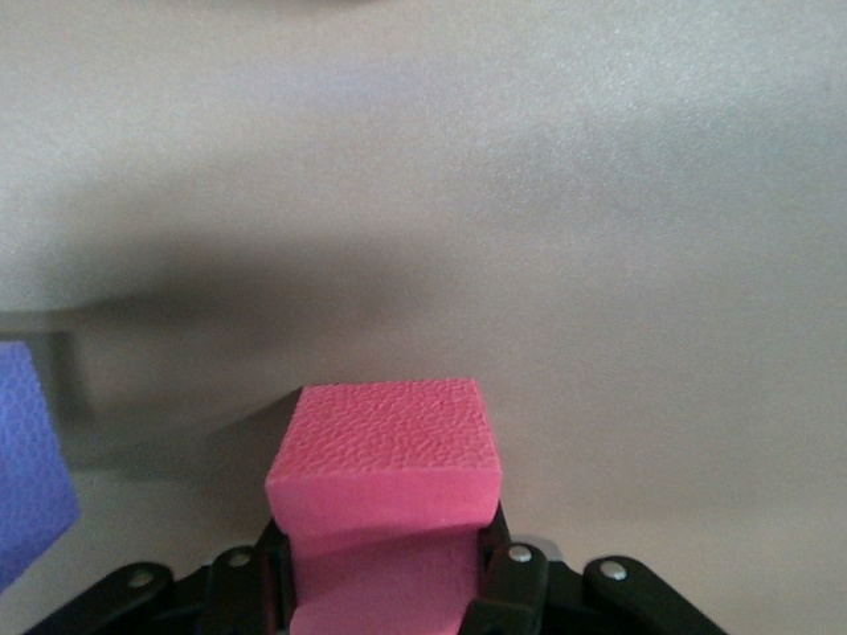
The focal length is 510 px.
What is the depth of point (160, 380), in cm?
18.0
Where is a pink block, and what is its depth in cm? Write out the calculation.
Position in the image: (384, 483)
Edges: (271, 507), (495, 507)
Span in the image = 495 − 271 = 224 px
Real span ≈ 5.3 cm
Depth = focal length × real span / span in the image = 510 × 5.3 / 224 = 12.1 cm
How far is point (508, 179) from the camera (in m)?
0.165
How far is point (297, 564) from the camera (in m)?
0.130
